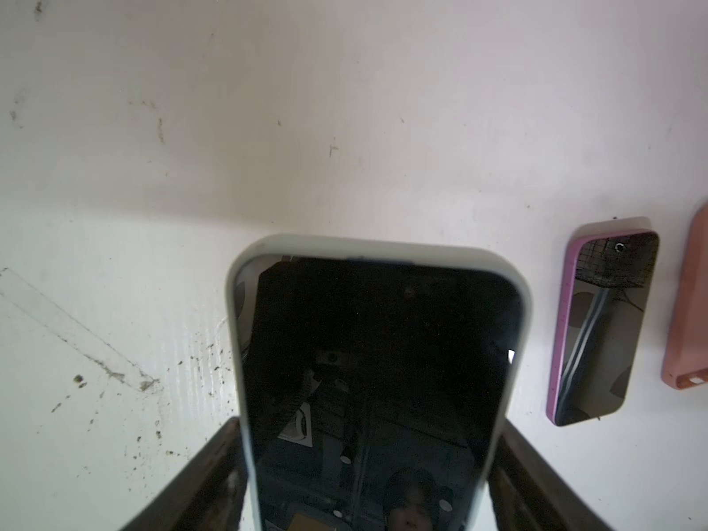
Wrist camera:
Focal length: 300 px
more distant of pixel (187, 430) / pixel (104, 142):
Pixel (187, 430)
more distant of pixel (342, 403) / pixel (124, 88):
Pixel (124, 88)
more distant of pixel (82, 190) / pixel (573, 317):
Pixel (573, 317)
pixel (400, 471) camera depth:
3.6 inches
